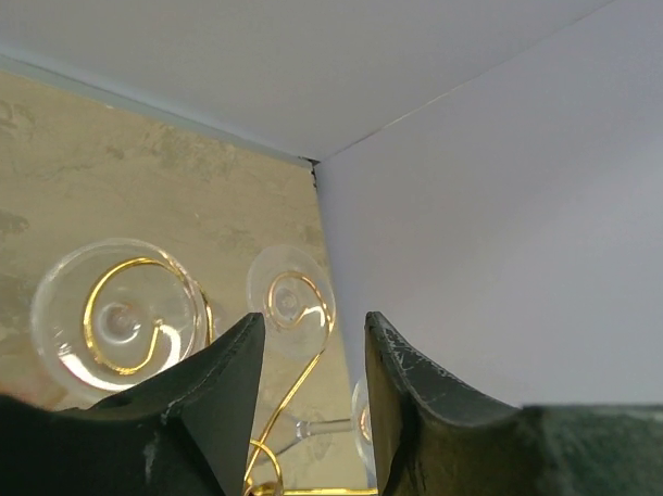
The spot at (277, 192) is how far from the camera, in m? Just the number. 0.789
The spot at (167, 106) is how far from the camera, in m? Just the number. 0.649
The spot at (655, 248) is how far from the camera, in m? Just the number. 0.554
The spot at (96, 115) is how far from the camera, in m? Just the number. 0.558
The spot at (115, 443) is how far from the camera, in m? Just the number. 0.047
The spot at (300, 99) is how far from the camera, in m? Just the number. 0.701
